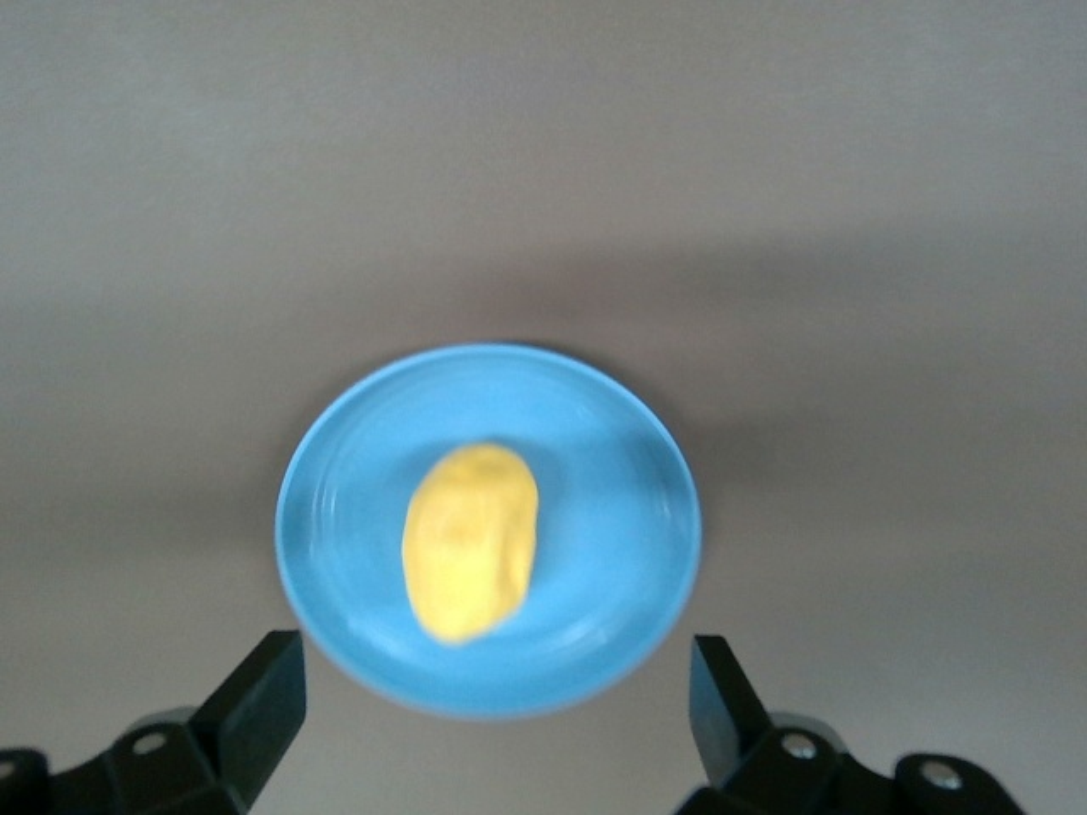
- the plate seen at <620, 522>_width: 202 mm
